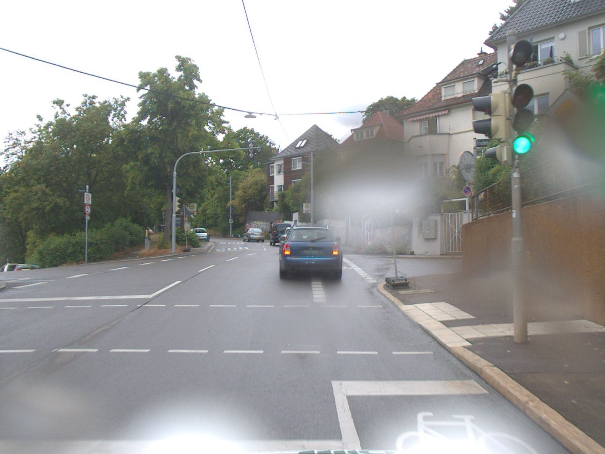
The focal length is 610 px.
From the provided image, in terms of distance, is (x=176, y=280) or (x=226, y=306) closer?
(x=226, y=306)

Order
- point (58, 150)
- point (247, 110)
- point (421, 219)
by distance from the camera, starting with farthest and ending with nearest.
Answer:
point (58, 150) → point (421, 219) → point (247, 110)

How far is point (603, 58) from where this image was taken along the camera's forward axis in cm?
821

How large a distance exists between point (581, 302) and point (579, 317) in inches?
17.8

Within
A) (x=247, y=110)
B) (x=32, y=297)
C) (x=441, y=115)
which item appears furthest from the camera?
(x=441, y=115)

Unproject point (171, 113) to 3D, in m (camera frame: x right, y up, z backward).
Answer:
(-8.13, 6.71, -38.09)

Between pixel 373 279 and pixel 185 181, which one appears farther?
pixel 185 181

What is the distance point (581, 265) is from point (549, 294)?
1.30 meters

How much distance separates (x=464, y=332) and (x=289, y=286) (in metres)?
7.01

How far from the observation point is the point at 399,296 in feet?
40.6

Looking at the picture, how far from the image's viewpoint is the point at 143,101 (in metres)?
36.8

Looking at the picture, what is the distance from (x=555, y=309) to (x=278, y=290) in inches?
249

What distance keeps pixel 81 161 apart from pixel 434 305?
3204 centimetres

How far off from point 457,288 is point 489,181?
120 inches

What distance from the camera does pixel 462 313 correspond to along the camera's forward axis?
9739 mm

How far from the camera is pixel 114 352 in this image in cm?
726

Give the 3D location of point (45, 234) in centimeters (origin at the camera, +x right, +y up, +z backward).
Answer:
(-1714, -46, -4106)

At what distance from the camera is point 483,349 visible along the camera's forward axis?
6.96 meters

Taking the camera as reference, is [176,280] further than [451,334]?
Yes

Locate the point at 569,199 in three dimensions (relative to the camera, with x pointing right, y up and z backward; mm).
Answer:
(4132, 406, -9357)

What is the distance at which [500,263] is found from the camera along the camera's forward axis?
42.0 ft

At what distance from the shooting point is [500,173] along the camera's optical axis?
11.9m

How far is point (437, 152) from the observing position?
47974 millimetres
